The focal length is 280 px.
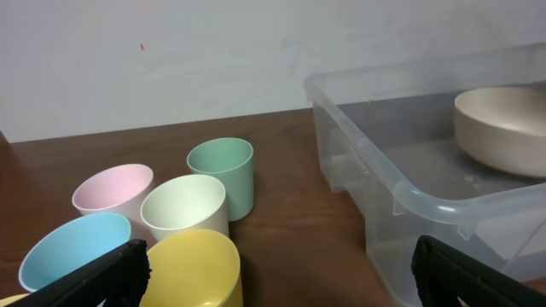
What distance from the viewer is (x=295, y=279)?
268mm

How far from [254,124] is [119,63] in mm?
285

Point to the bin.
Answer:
(374, 178)

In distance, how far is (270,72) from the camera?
1.825 feet

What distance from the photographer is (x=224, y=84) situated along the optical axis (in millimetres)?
564

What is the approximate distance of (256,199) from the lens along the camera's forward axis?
1.215 ft

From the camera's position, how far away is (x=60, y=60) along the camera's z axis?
51.9cm

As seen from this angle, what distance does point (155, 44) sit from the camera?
516mm

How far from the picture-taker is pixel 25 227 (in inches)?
14.42

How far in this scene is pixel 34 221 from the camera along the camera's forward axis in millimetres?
375

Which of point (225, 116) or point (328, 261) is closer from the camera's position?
point (328, 261)

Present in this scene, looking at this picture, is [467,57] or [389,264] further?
[467,57]

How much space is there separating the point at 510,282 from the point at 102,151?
602 millimetres

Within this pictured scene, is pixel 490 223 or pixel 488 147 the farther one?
pixel 488 147

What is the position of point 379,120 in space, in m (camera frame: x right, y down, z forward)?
(0.149, -0.048, 0.395)

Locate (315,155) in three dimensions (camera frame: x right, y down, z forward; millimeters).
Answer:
(65, 2, 449)

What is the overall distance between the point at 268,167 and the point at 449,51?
449 mm

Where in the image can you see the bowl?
(503, 124)

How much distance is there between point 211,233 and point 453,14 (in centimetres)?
59.4
